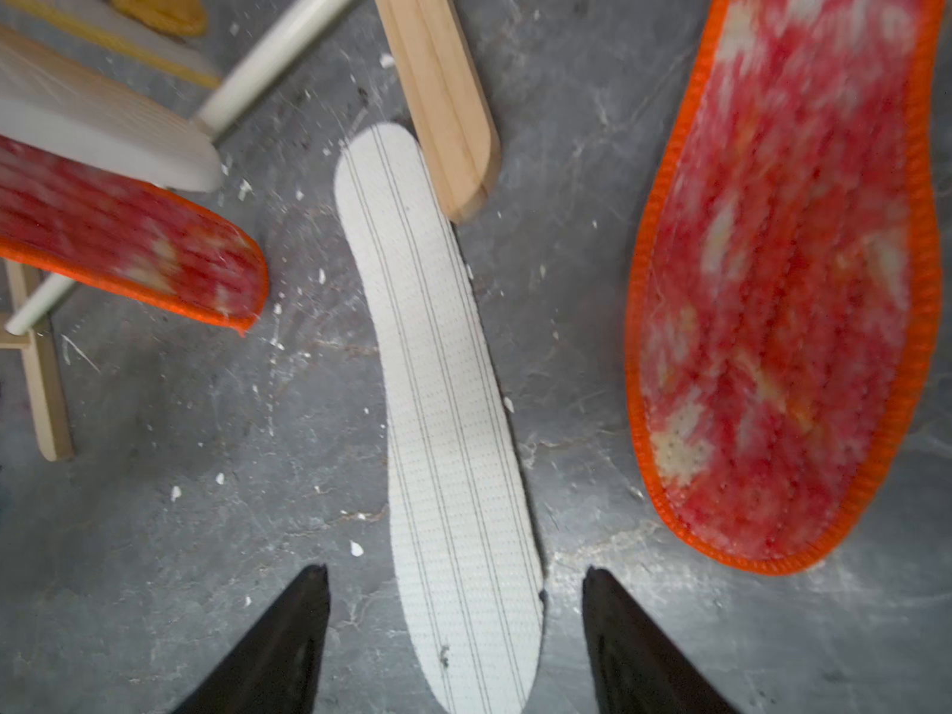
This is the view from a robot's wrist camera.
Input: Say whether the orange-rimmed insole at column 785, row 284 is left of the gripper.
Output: No
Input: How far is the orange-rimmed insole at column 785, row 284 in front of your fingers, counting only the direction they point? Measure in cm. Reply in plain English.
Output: Roughly 5.7 cm.
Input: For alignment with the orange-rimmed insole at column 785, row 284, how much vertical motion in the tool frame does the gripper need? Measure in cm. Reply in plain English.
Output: Nudge it 5.2 cm up.
